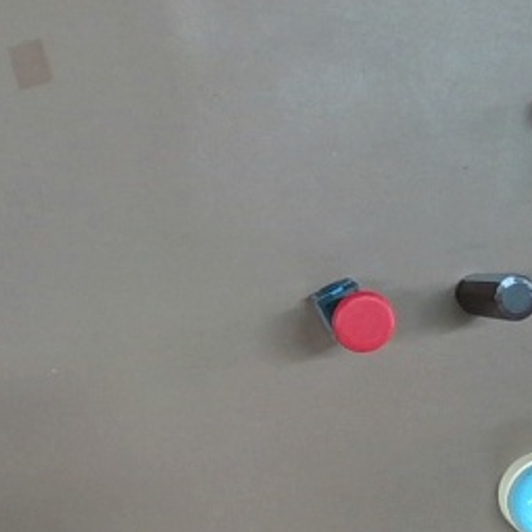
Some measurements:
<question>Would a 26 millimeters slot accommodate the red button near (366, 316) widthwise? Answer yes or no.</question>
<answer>No</answer>
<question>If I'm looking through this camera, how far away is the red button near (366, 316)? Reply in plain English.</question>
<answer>The red button near (366, 316) appears at a camera distance of 500 millimeters.</answer>
